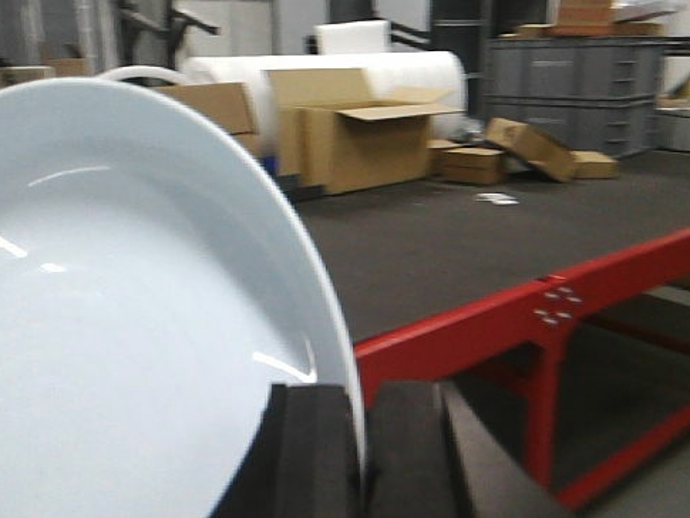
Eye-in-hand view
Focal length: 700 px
1. Can you tell if the large white plate at column 88, row 347 is more than 300 millimeters away from the camera?
No
2. Depth reading at the surface at column 215, row 402? Give it in mm.
175
3. I want to know how far the surface at column 478, row 197 is from the camera. Give it in mm.
1944
4. How far does the surface at column 549, row 251 lie from the point of view of this shot? Give it in mm.
1432
5. What's the distance to the surface at column 276, row 254 from the camera position? Give it in mm.
170
6. The surface at column 393, row 483 and the surface at column 44, row 229: how much farther off is the second one? Give it in mm.
104
7. The large white plate at column 88, row 347 to the surface at column 478, row 197, how far? Give it in mm.
1823
8. Depth reading at the surface at column 586, row 182? Give it in mm.
2049
